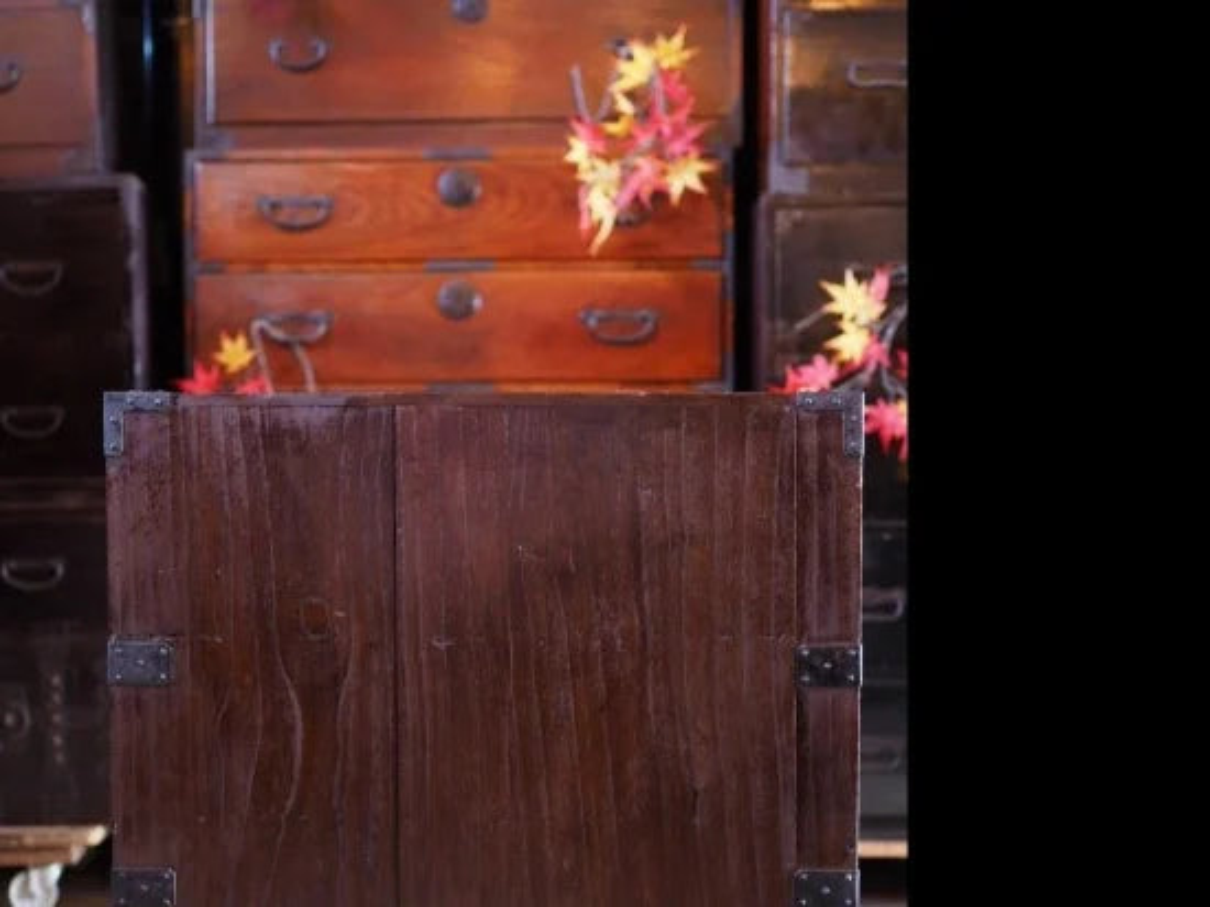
Q: Before I pick it up, is the autumn foliage sprig at (636, 135) wider than 0.6 m?
A: No
Q: Need the autumn foliage sprig at (636, 135)'s length. Round it. Reply in plain English.
A: 0.4 m or so.
Q: Is the breadth of the metal drawer pull at (291, 340) smaller than 0.2 m?
A: Yes
